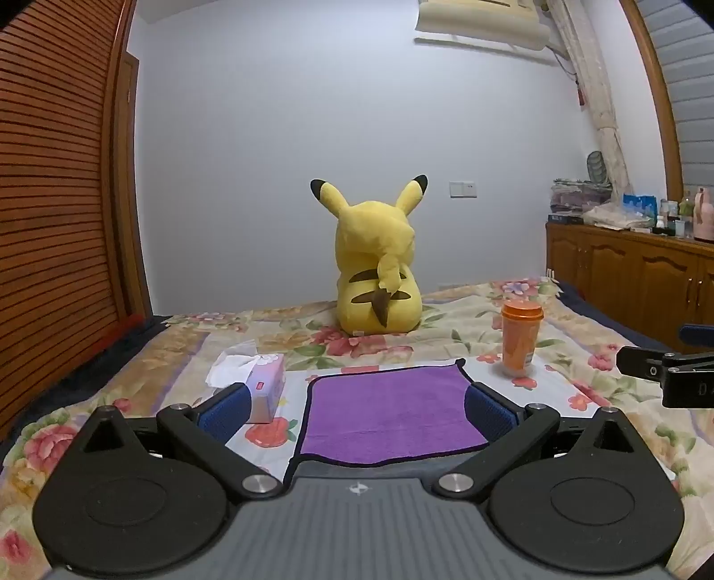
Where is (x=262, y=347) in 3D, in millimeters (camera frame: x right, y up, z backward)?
(-265, -102, -855)

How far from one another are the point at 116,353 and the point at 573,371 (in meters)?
1.08

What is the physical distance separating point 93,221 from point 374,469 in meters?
0.96

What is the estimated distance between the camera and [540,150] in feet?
5.74

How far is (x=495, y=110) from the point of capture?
168.2 cm

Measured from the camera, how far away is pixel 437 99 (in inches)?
65.10

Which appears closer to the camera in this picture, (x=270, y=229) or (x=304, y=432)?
(x=304, y=432)

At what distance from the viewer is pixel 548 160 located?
1768 millimetres

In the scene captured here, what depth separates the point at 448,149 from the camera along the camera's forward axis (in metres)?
1.74

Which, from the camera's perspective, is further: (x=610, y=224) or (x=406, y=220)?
(x=610, y=224)

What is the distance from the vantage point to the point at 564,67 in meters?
1.54

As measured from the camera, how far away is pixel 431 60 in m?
1.58

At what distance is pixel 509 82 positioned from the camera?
5.335 ft

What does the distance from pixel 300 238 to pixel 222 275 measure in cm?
51.9

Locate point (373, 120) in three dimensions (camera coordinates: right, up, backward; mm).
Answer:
(67, 1070, -1671)

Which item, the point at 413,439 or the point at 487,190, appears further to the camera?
the point at 487,190

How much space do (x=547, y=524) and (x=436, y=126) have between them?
203.3 centimetres
